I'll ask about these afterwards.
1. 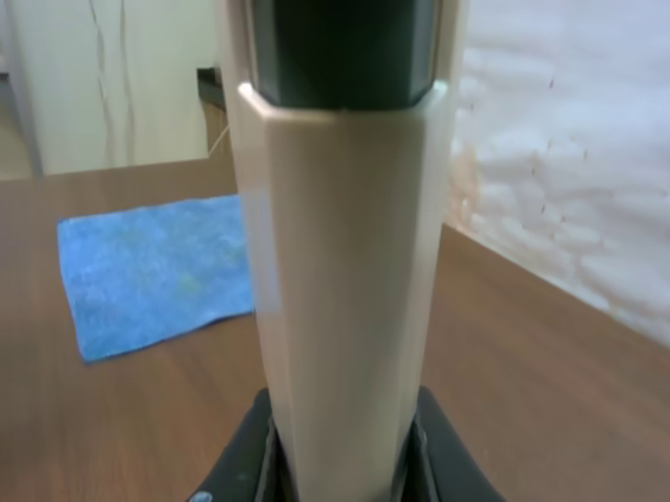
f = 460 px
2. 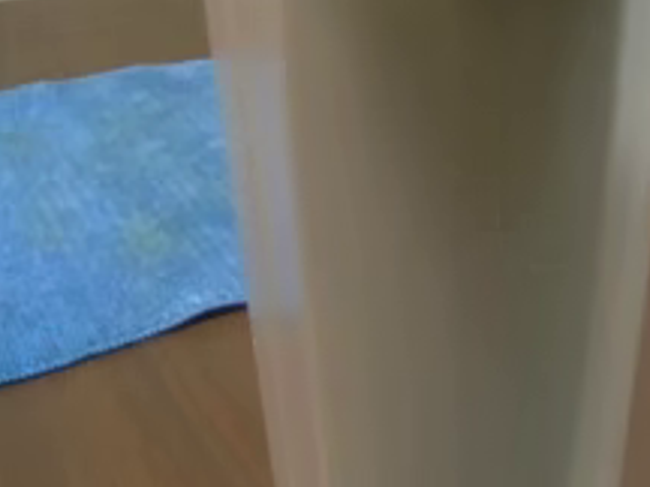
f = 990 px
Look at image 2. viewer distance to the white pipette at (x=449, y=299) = 6 centimetres
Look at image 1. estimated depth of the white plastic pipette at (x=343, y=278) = 6 centimetres
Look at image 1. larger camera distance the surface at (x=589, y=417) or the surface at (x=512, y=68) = the surface at (x=512, y=68)
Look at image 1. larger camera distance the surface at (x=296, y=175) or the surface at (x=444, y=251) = the surface at (x=444, y=251)
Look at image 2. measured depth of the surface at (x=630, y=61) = 5 centimetres
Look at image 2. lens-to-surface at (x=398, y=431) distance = 6 centimetres
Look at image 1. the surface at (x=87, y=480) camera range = 29 centimetres
